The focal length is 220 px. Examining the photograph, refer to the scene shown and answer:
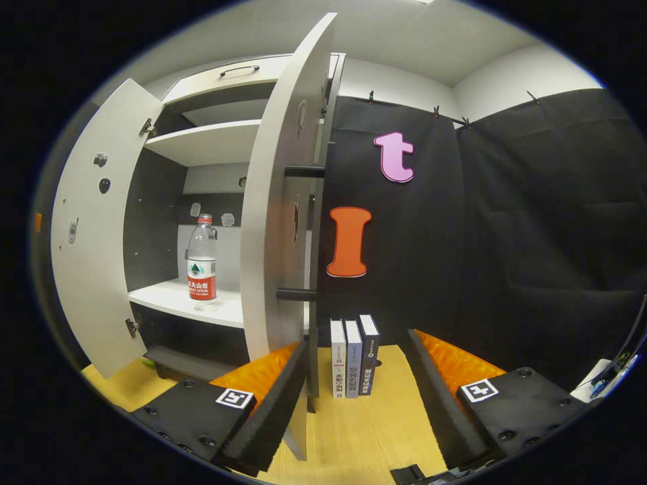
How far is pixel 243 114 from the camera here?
56.0 cm

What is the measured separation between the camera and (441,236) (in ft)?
2.870

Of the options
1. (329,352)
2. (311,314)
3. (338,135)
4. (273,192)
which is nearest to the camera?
(273,192)

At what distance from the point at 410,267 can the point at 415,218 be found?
0.810 ft

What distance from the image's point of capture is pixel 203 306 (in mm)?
426

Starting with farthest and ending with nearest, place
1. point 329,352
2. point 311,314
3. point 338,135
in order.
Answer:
1. point 338,135
2. point 329,352
3. point 311,314

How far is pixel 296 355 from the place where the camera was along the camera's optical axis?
0.121m

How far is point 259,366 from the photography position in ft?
0.327

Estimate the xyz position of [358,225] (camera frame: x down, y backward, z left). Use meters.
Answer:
(-0.078, -0.848, -0.140)

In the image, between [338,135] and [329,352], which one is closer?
[329,352]

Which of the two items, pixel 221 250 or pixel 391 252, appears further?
pixel 391 252

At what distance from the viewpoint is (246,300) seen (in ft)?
0.374

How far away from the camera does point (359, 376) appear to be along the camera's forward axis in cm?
48.8

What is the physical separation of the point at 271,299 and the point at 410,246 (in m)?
0.850

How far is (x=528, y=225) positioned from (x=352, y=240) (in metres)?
0.759

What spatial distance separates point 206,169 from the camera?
65.2 centimetres

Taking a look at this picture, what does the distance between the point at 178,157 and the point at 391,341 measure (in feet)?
3.906

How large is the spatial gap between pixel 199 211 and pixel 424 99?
6.739ft

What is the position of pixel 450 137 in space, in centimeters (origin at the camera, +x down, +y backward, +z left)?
(-66.2, -89.8, -66.8)

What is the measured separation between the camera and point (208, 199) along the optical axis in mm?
658

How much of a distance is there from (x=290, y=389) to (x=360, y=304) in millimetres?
815

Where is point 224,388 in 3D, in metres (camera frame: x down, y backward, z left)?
(0.072, -0.068, 0.047)

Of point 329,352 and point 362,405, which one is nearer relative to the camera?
point 362,405
